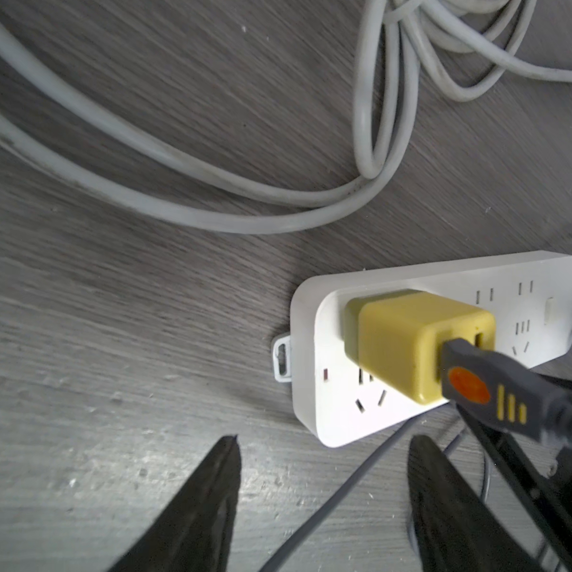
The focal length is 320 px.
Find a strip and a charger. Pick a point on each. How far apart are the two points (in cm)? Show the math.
Strip: at (544, 278), depth ≈ 21.8 cm
Charger: at (413, 342), depth ≈ 10.6 cm
Gap in the image plane ≈ 12.4 cm
Depth gap = 21.8 - 10.6 = 11.2 cm
Distance = √(gap in the image plane² + depth gap²) = √(12.4² + 11.2²) = 16.7 cm
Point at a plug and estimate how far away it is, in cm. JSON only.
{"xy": [491, 390], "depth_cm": 10.1}
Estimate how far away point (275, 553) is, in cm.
17.3
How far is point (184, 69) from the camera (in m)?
0.12
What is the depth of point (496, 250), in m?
0.23
